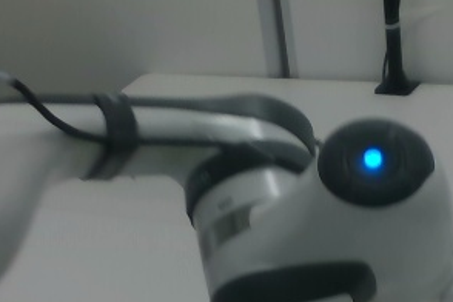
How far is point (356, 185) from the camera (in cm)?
56.4
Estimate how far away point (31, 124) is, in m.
0.567
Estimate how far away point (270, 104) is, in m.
0.661
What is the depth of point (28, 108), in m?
0.578
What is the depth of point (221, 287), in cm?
61.3
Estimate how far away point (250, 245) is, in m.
0.603
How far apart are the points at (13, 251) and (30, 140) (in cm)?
7.0
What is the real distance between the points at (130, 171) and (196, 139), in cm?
5.2
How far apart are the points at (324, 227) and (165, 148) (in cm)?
13.6
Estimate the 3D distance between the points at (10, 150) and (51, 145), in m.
0.036
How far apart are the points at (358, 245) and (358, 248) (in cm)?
0.3
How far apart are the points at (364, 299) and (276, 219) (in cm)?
8.7
